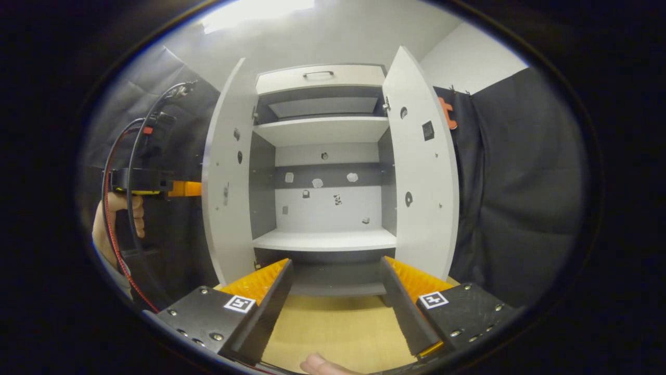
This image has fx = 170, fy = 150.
### Is the shoe cabinet at (x=322, y=172) set back farther from the camera than the drawer at (x=320, y=78)? Return a boolean.
true

### Is the point at (x=370, y=151) set back farther from the camera than the point at (x=236, y=145)? Return a boolean.
true

### Is the point at (x=446, y=180) set back farther from the camera than the point at (x=265, y=212)? Return a boolean.
false

### Is the point at (x=385, y=238) set back farther from the camera than the point at (x=412, y=158)? Return a boolean.
true

### What's the z-distance of the point at (x=340, y=110) from the camera? (Unit: centimeters)
Roughly 71.9 cm from the viewpoint.

### how far is the point at (x=370, y=151) from the drawer at (x=320, y=78) in real life
(Unit: centimeters)
Around 46.1 cm, point to point.

